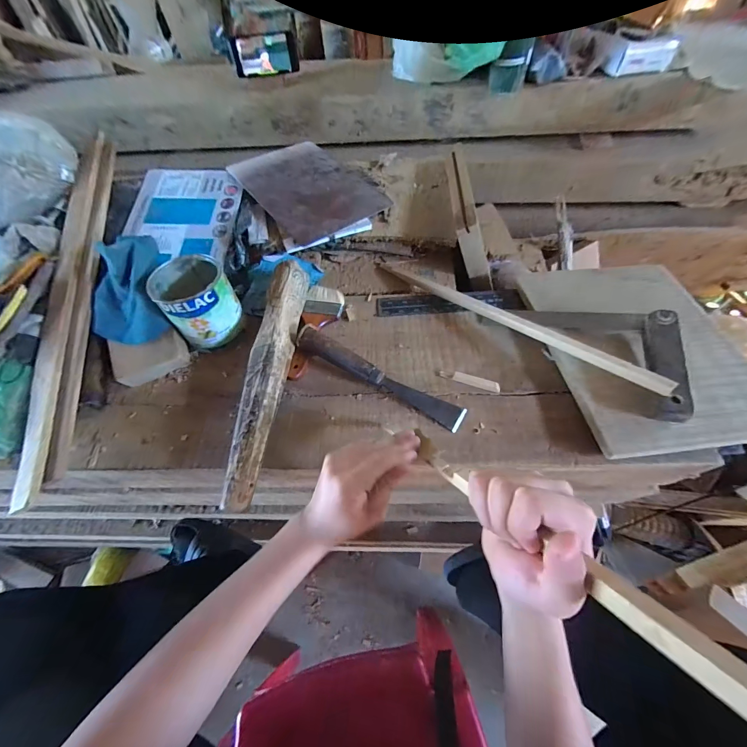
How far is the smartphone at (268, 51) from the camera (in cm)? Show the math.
Edges: (232, 58), (297, 51)
Physical size across the view ≈ 16.2 cm
Size in pixels = √((297 - 232)² + (58 - 51)²) = 65 px
Focal length ≈ 330 px
Depth = focal length · physical size / size in pixels = 330 · 16.2 / 65 = 82.2 cm
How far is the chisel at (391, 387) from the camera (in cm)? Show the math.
Edges: (297, 334), (461, 422)
Physical size across the view ≈ 25.6 cm
Size in pixels = √((461 - 297)² + (422 - 334)²) = 186 px
Depth = focal length · physical size / size in pixels = 330 · 25.6 / 186 = 45.4 cm
